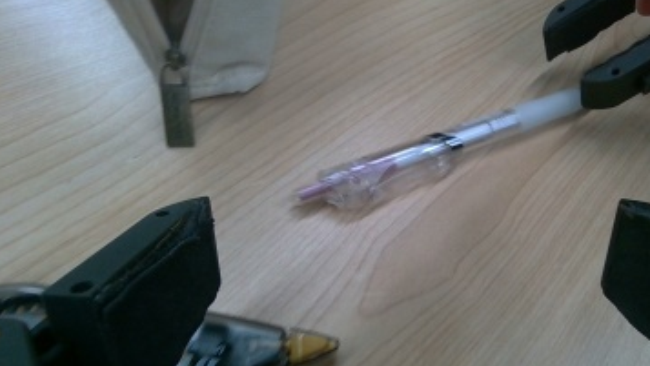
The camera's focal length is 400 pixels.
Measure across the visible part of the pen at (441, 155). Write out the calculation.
True size: about 1.7 cm
Endpoints: (434, 133), (447, 173)
Size in pixels = sqrt((447 - 434)^2 + (173 - 133)^2) = 42 px
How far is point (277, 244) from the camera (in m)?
0.128
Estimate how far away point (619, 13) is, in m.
0.177
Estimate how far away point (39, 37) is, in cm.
16.2
